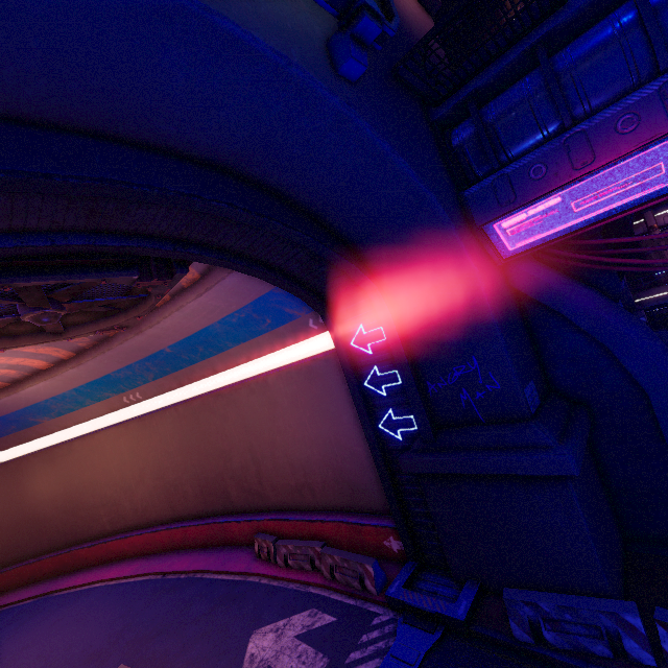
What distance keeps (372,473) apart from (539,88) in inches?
474

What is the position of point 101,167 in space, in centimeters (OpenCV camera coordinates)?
(-357, -256, 514)

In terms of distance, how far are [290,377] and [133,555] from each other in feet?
51.7

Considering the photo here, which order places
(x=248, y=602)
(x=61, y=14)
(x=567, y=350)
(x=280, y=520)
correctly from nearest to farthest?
(x=61, y=14)
(x=567, y=350)
(x=248, y=602)
(x=280, y=520)

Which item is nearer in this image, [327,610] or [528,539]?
[528,539]

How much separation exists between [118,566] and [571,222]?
26227 millimetres

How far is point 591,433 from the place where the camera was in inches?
368

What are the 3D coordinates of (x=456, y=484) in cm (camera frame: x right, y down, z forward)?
(335, 412, 912)

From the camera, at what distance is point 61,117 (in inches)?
185

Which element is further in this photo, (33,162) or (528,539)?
(528,539)

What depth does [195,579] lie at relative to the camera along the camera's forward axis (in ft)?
49.4

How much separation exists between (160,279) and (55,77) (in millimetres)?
4741

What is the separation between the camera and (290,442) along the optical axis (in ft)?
48.1

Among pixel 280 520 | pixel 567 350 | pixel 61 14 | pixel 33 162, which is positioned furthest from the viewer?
pixel 280 520

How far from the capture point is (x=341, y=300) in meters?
10.8

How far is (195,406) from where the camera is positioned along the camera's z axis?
1756 centimetres

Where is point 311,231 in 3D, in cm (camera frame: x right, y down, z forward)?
(-55, -252, 817)

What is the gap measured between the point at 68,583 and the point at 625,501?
26686 millimetres

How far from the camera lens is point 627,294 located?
1942 cm

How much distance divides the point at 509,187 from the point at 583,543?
26.9ft

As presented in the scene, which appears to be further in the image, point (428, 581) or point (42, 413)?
point (42, 413)

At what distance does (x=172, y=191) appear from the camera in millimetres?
5863

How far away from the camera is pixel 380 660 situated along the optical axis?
27.7ft
